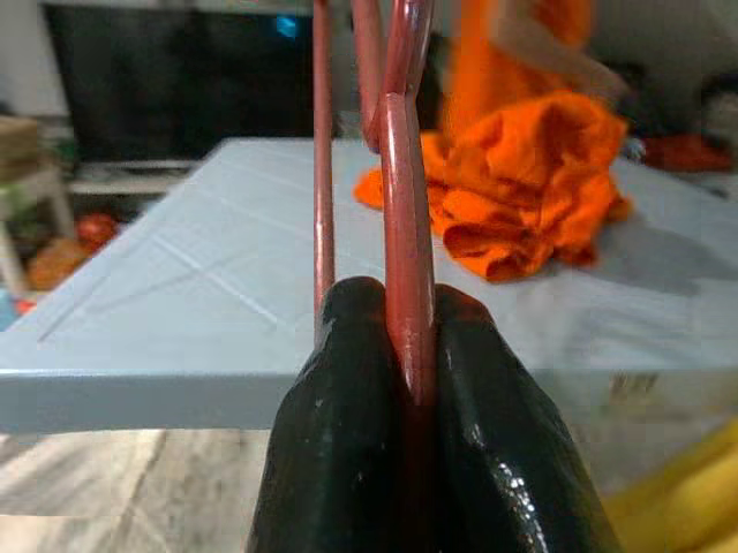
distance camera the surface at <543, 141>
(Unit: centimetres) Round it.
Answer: approximately 40 centimetres
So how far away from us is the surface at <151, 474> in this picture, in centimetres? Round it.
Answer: approximately 104 centimetres
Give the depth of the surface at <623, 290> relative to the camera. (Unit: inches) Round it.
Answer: approximately 15 inches
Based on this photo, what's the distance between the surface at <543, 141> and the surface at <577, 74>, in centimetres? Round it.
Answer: approximately 70 centimetres
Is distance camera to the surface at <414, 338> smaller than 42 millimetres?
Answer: nope
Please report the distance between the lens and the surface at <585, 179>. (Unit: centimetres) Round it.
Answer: approximately 39 centimetres
